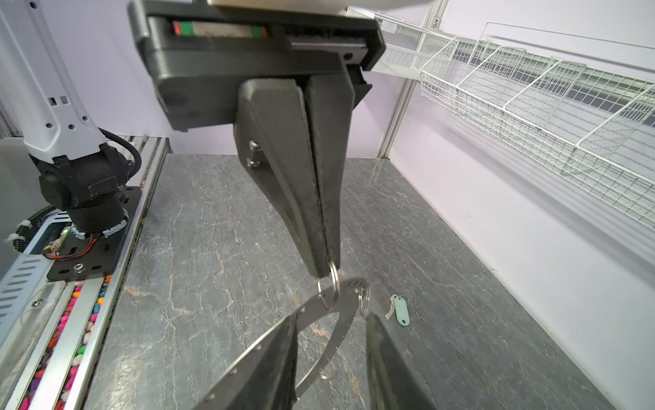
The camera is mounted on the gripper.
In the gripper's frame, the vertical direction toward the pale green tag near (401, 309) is down.
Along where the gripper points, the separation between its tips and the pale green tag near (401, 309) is 224 mm.
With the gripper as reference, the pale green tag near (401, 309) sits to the right.
